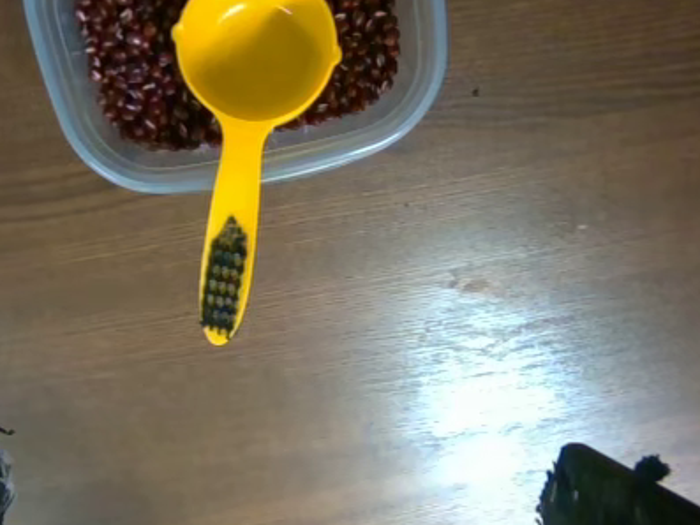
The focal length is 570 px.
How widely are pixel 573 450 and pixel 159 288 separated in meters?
0.27

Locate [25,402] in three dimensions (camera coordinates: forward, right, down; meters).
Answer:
(0.335, -0.202, 0.088)

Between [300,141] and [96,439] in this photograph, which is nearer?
[300,141]

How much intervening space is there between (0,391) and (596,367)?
0.38m

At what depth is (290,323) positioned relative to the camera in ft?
1.13

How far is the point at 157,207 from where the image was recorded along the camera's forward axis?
1.008 ft

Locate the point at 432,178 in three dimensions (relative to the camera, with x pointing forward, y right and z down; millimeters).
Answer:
(328, 45, -47)

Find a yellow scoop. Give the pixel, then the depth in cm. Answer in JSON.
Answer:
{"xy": [249, 48], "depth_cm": 23.2}

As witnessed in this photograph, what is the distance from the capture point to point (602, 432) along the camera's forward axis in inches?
16.15

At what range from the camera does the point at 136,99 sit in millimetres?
245

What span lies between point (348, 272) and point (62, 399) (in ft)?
0.64

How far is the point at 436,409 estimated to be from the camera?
38.3 cm

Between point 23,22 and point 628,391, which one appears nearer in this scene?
point 23,22

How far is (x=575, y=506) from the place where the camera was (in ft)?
0.30

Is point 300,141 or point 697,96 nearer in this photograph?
point 300,141

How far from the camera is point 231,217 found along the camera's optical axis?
23.4 cm

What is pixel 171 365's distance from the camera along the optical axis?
1.123ft

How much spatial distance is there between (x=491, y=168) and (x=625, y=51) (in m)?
0.09
